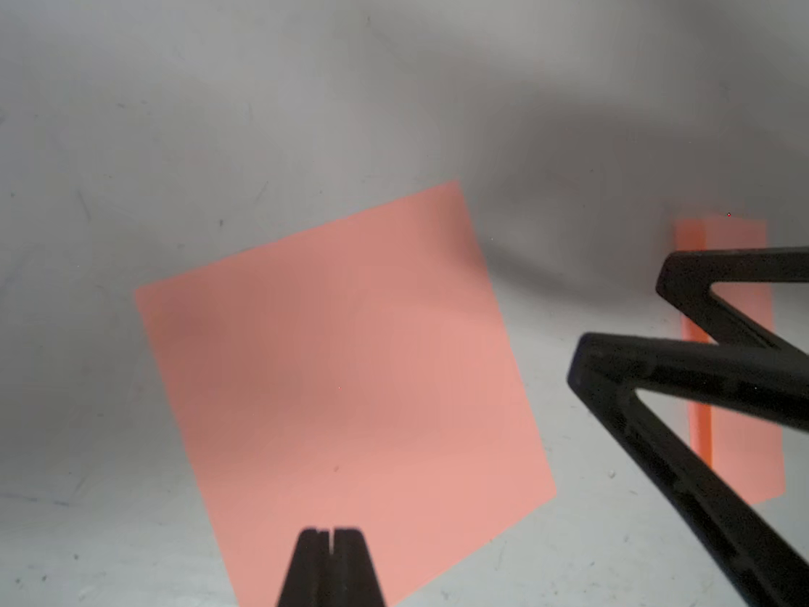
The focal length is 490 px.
Let me know whether the paper @ 345,376 exceeds 7 cm in width.
(A) Yes (B) No
(A)
